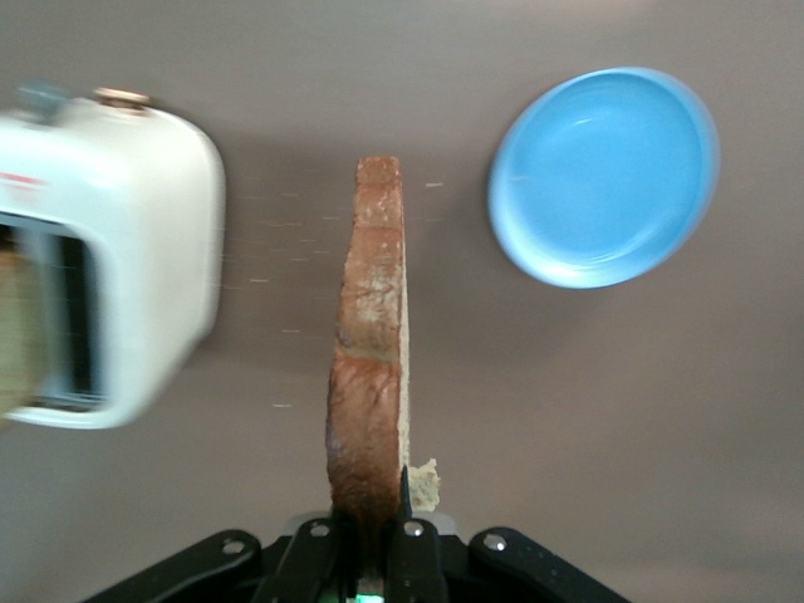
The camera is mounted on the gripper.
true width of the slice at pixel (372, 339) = 0.018 m.
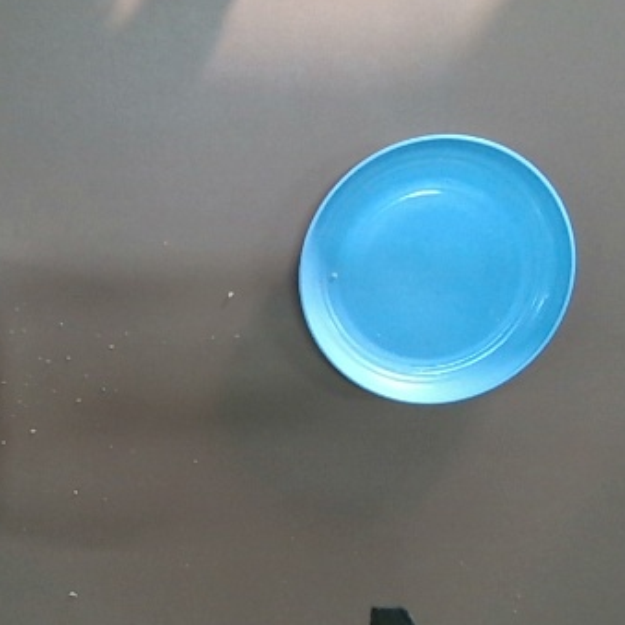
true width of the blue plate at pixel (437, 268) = 0.200 m.
